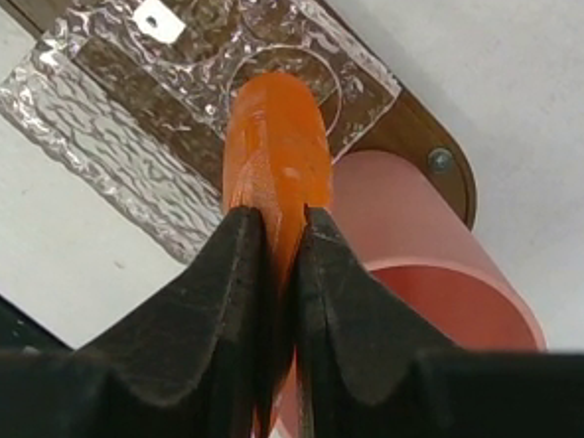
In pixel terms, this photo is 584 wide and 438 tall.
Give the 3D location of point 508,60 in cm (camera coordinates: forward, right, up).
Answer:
(35.9, 10.2, 7.5)

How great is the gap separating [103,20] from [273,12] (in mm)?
55

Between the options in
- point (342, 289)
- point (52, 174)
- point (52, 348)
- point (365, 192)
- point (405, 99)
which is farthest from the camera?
point (52, 348)

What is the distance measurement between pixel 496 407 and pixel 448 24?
1.116 ft

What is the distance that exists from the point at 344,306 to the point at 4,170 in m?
0.33

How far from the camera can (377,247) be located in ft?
0.78

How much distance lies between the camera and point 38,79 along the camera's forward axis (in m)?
0.25

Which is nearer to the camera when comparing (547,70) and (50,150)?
(50,150)

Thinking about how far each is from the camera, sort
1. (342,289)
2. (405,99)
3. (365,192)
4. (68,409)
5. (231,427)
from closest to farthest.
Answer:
(68,409) → (231,427) → (342,289) → (365,192) → (405,99)

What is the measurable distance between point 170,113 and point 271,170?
113 millimetres

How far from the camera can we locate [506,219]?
395mm

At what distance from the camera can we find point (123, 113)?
0.848 ft

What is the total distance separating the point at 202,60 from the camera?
0.25 metres

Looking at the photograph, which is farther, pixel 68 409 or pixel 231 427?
pixel 231 427

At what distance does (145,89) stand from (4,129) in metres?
0.15

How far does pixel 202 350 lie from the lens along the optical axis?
0.262 ft

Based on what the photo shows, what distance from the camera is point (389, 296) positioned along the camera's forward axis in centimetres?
9.8

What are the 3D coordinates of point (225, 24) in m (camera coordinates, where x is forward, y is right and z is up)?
(0.247, -0.021, 0.063)

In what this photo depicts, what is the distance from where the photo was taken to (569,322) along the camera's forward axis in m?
0.42

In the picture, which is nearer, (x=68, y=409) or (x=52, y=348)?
(x=68, y=409)

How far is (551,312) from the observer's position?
16.45 inches

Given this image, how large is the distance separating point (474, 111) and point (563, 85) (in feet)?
0.14

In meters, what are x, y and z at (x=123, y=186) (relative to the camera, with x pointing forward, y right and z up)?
(0.269, -0.058, 0.012)
